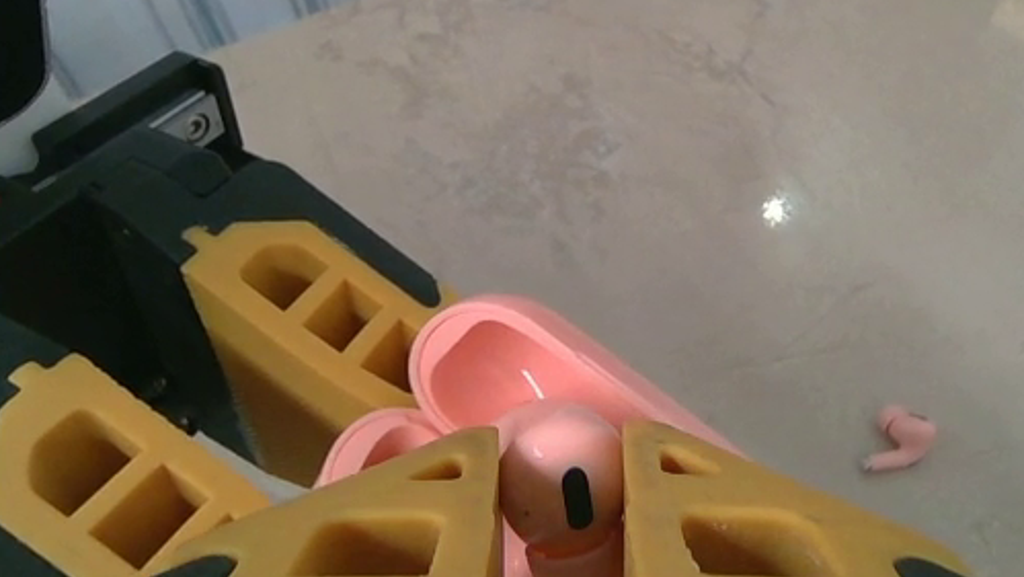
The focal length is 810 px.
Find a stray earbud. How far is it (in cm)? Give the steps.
Position in the image: (906, 440)
Endpoints: (892, 472), (912, 413)
Span in pixels = sqrt((912 - 892)^2 + (472 - 413)^2) = 62 px
Physical span ≈ 2.5 cm
Distance = focal length * physical span / span in pixels = 810 * 2.5 / 62 = 32.7 cm
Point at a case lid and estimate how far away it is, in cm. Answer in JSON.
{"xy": [524, 372], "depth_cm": 10.9}
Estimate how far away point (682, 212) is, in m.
0.422
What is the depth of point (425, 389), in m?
0.106
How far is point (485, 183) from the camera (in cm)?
44.7
